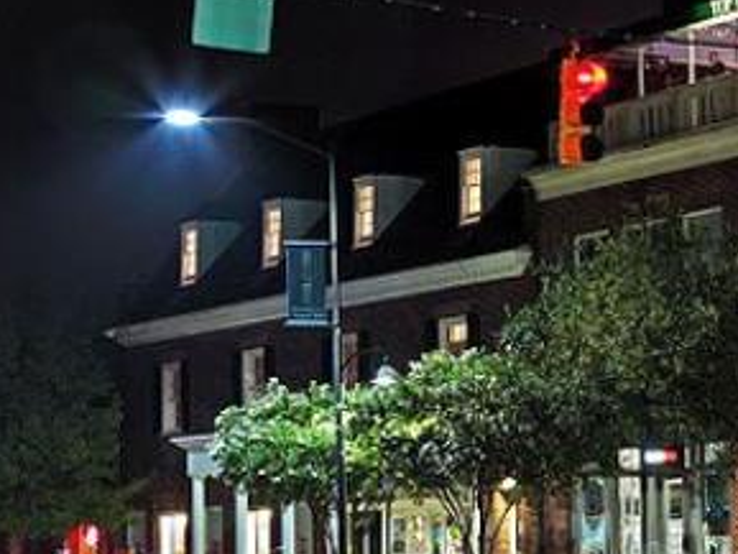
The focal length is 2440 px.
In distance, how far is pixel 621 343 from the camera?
112 ft

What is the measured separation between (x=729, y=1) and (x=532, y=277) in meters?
7.84

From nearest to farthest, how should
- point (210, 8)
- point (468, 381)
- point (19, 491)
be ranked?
point (210, 8) < point (468, 381) < point (19, 491)

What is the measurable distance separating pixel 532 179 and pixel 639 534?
24.3ft

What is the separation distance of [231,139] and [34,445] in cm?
1243

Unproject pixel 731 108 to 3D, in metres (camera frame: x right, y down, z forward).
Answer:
(6.44, -3.00, 43.24)

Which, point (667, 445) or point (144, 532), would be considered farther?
point (144, 532)

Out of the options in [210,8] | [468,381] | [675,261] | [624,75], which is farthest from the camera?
[624,75]

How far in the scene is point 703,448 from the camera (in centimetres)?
4273

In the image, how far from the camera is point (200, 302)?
6001cm

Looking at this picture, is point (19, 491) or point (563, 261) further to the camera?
point (19, 491)

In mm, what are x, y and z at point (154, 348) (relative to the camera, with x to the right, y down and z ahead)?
(-5408, 1804, 61902)

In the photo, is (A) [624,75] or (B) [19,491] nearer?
(A) [624,75]

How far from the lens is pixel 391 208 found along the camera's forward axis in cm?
5463

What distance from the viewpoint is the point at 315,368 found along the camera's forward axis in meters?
54.5

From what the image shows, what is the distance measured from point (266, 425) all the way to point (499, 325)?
615 cm

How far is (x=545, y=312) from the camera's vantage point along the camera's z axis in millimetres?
39027

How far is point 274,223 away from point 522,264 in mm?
11009

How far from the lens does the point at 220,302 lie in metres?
58.7

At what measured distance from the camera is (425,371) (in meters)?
42.4

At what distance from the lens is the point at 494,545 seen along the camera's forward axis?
1747 inches

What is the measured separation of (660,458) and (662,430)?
5.43 m

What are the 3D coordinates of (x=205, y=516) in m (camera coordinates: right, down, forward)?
(-3.89, 5.72, 58.40)
